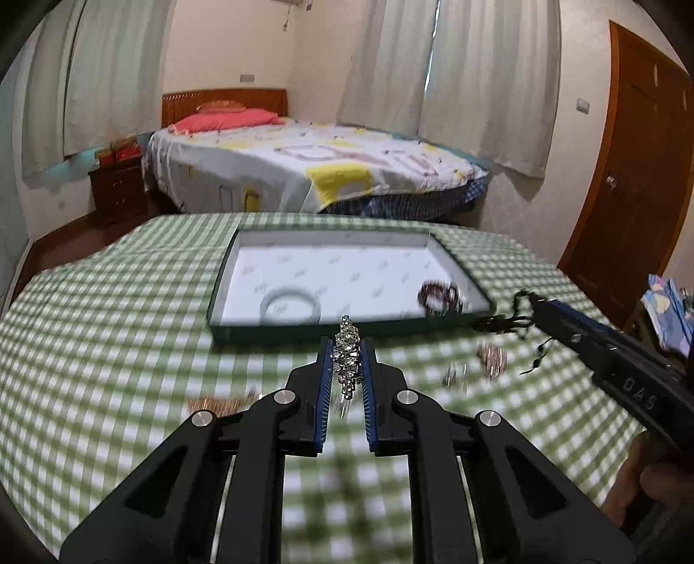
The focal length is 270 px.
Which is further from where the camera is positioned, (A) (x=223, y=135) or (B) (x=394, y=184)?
(A) (x=223, y=135)

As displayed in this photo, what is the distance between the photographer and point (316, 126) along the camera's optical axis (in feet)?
6.02

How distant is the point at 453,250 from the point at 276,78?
2898mm

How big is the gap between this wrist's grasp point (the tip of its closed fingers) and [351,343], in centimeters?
0.6

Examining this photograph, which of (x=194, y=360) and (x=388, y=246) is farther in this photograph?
(x=388, y=246)

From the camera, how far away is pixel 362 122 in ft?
6.21

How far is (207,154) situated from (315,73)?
1.97m

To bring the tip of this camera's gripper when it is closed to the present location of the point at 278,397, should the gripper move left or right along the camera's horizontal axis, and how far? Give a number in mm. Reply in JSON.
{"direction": "left", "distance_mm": 20}

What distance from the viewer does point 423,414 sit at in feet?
0.21

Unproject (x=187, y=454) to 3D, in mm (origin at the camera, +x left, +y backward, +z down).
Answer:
(38, -45, 42)

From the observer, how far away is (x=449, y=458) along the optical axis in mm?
49

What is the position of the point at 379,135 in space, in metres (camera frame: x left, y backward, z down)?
(-0.225, -1.693, -1.028)

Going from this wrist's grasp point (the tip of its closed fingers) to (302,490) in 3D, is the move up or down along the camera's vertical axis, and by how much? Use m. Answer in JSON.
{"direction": "down", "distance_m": 0.117}

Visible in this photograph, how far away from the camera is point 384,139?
151.1cm

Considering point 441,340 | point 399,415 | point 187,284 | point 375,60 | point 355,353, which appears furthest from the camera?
point 375,60

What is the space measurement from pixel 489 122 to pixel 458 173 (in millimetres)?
510

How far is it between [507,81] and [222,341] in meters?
1.91

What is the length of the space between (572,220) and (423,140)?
3.858 ft

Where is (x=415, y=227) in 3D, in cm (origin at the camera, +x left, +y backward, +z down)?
(-15.8, -59.8, -12.3)

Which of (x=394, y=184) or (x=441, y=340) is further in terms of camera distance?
(x=394, y=184)

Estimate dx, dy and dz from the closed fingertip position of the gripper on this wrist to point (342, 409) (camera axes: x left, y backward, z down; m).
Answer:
(0.004, -0.081, 0.076)

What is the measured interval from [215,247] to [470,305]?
41.2 cm

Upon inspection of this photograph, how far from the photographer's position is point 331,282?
14.09 inches

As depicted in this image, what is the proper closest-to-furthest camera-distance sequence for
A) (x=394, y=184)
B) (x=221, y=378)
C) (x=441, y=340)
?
1. (x=221, y=378)
2. (x=441, y=340)
3. (x=394, y=184)

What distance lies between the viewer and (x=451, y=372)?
0.25 m

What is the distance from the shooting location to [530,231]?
146.2 cm

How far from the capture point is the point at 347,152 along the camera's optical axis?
87.3 centimetres
